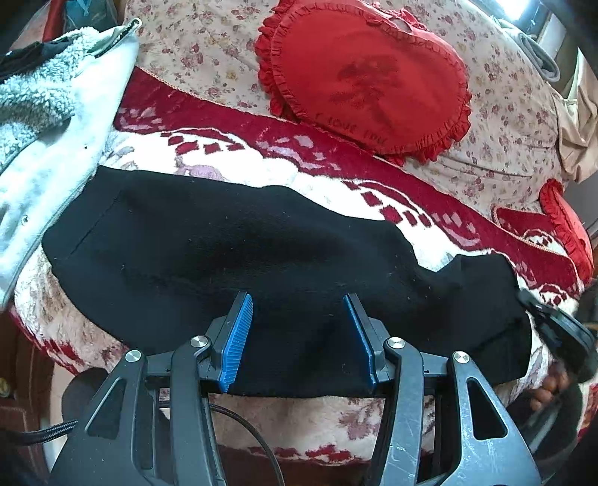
Q: Based on this photo, what's the distance between the spot at column 260, row 224 and the black pants @ column 232, row 254 in cm?
A: From the spot at column 260, row 224 to the black pants @ column 232, row 254 it is 2.8 cm.
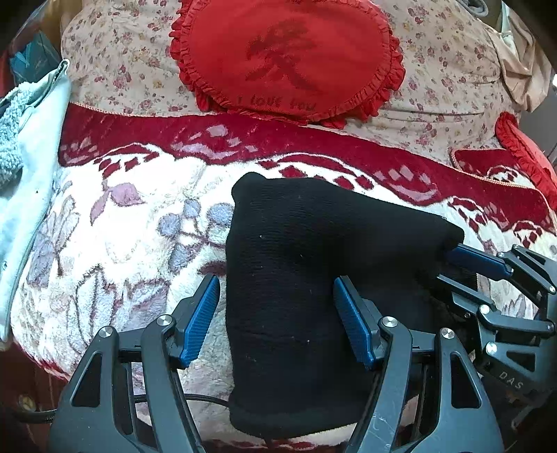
Q: Based on this photo, what's the distance between the fleecy white-and-red flowered blanket @ column 122, row 226 and the black knitted pants @ column 295, row 296 in cm?
A: From the fleecy white-and-red flowered blanket @ column 122, row 226 to the black knitted pants @ column 295, row 296 it is 17.5 cm.
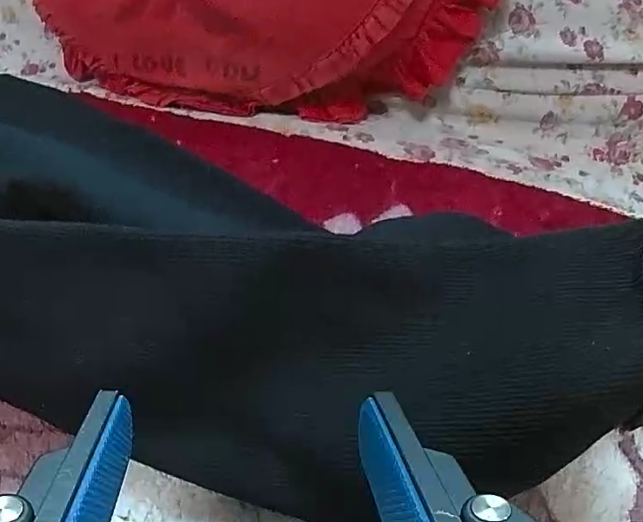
Q: Based on this photo, what's the distance between the black pants @ column 232, row 286 and the spot at column 569, row 191 in cm?
A: From the black pants @ column 232, row 286 to the spot at column 569, row 191 it is 31.5 cm.
